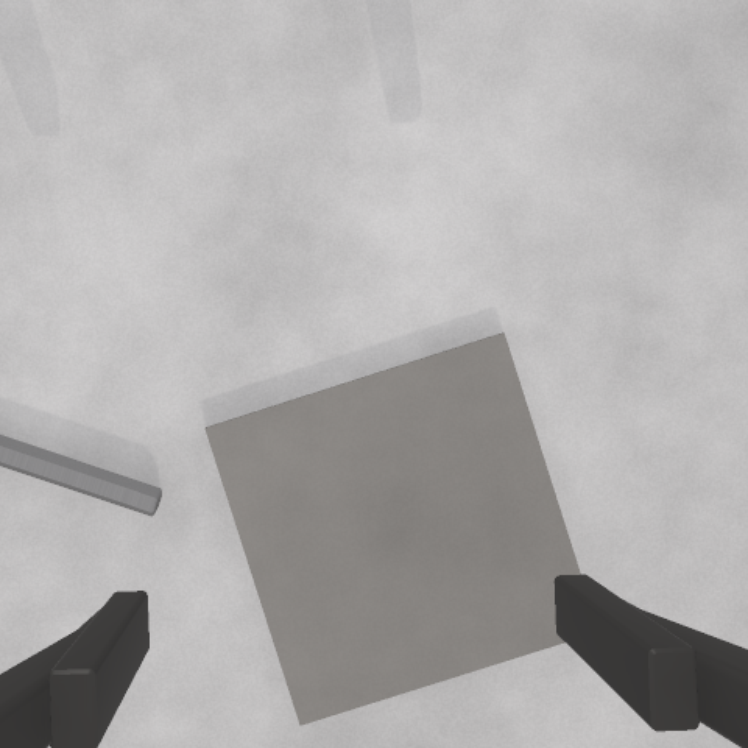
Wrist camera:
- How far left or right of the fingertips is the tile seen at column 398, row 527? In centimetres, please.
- right 1.8 centimetres
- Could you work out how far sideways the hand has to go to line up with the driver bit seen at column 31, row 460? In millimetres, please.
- left 86 millimetres
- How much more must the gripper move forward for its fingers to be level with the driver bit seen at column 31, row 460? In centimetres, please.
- about 5.3 centimetres
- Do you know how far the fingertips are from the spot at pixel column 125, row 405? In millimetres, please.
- about 95 millimetres
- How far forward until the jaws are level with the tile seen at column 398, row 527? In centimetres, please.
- about 5.7 centimetres
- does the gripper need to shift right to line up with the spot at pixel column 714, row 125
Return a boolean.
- true
